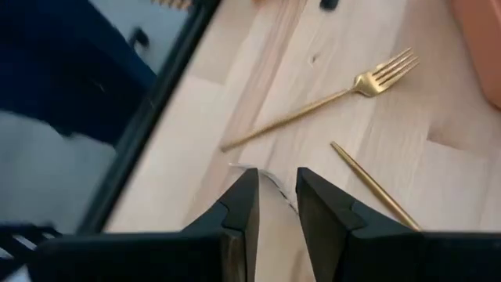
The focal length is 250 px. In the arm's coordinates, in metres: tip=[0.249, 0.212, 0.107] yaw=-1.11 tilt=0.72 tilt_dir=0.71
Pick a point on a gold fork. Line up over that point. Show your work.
Gold fork: at (344, 92)
Spot straight below the gripper: (289, 207)
Gap right in the picture ≈ 0.053 m
Gap up in the picture ≈ 0.099 m
Picture right, in the arm's axes = (cos(yaw), sin(yaw)) = (cos(-1.11), sin(-1.11)) = (0.445, -0.896)
Picture up, in the arm's axes = (-sin(yaw), cos(yaw)) = (0.896, 0.445)
Move = gap right × picture right + gap up × picture up = 0.053 × (0.445, -0.896) + 0.099 × (0.896, 0.445) = (0.112, -0.003) m
New position = tip + move = (0.249, 0.212) + (0.112, -0.003) = (0.361, 0.209) m
Length of the move = √(0.112² + (-0.003)²) = 0.112 m
Lined up before moving (within 0.02 m)? 0.112 ≥ 0.02, so no
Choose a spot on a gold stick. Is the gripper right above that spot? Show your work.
Gold stick: at (376, 188)
Spot straight below the gripper: (289, 207)
Gap right in the picture ≈ 0.070 m
Gap up in the picture ≈ 0.013 m
Picture right, in the arm's axes = (cos(yaw), sin(yaw)) = (cos(-1.11), sin(-1.11)) = (0.445, -0.896)
Picture up, in the arm's axes = (-sin(yaw), cos(yaw)) = (0.896, 0.445)
Move = gap right × picture right + gap up × picture up = 0.070 × (0.445, -0.896) + 0.013 × (0.896, 0.445) = (0.043, -0.057) m
New position = tip + move = (0.249, 0.212) + (0.043, -0.057) = (0.292, 0.155) m
Length of the move = √(0.043² + (-0.057)²) = 0.071 m
Lined up (within 0.02 m)? 0.071 ≥ 0.02, so no
